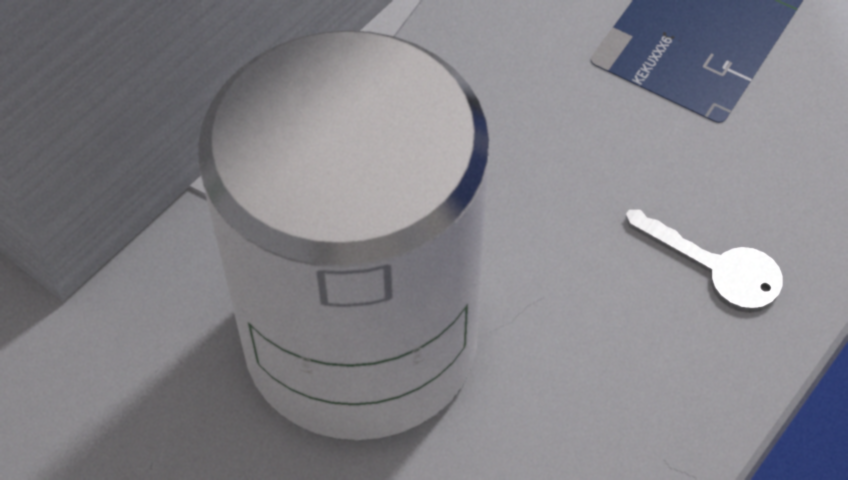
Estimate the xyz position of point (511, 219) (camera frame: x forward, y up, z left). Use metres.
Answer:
(0.465, 0.007, -0.029)

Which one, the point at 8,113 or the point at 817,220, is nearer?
the point at 8,113

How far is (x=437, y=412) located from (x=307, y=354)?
0.06m

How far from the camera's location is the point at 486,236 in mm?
461

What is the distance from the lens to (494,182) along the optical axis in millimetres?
473

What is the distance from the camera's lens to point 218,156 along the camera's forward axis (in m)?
0.34

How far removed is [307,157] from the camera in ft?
1.12

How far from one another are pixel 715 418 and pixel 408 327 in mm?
116

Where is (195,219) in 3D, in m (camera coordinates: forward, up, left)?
(0.465, 0.007, 0.077)

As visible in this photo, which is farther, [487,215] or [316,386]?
[487,215]

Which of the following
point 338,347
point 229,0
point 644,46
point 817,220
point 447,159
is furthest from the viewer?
point 644,46

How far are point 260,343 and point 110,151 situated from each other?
0.271 ft

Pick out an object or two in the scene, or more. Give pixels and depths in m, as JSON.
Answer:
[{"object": "key", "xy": [727, 269], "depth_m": 0.449}]

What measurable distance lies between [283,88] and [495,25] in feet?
0.57

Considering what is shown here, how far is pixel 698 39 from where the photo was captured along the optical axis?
50.6cm

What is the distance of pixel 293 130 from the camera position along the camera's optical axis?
0.35 metres

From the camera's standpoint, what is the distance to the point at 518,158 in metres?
0.48

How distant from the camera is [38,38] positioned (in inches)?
14.37
